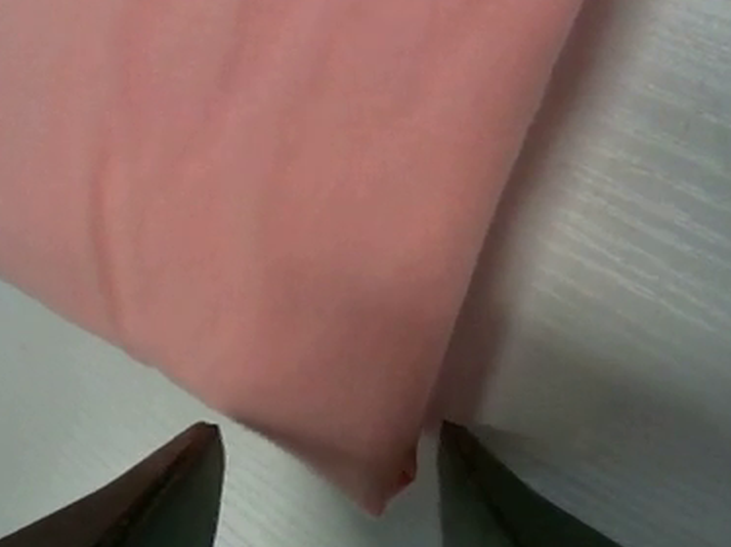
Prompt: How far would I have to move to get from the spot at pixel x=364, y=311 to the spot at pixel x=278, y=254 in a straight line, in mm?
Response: 20 millimetres

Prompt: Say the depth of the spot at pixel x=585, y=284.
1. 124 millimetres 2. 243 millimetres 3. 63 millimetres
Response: 1

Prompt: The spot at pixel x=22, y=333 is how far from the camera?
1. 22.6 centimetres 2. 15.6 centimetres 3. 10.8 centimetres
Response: 1

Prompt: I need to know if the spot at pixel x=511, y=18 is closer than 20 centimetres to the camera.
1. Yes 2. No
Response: 1

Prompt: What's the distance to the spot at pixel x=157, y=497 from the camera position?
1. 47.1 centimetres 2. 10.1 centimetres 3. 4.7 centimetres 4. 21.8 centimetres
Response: 2

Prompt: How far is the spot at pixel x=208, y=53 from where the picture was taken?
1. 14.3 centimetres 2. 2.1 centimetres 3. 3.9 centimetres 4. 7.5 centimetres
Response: 1

